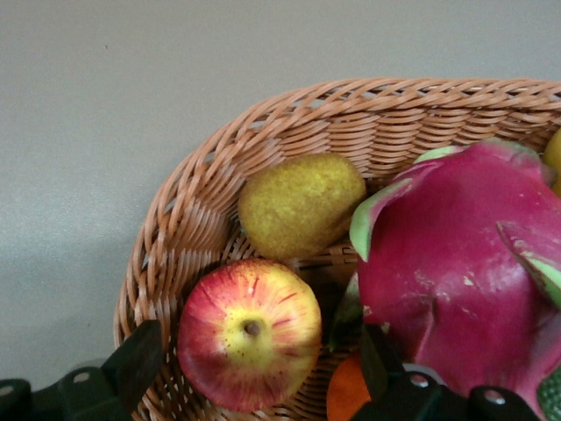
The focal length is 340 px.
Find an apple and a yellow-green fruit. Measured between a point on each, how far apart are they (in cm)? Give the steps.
Apple: at (250, 337), depth ≈ 16.1 cm
Yellow-green fruit: at (296, 205), depth ≈ 16.1 cm
Offset across the image ≈ 6.6 cm
Depth offset = 16.1 − 16.1 = 0.0 cm
Distance = √(offset across the image² + depth offset²) = √(6.6² + 0.0²) = 6.6 cm
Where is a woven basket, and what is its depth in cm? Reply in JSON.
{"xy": [380, 123], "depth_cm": 18.1}
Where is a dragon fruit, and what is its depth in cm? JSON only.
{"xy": [457, 243], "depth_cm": 12.7}
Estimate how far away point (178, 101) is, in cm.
22.2
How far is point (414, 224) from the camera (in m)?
0.138
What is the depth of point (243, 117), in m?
0.161
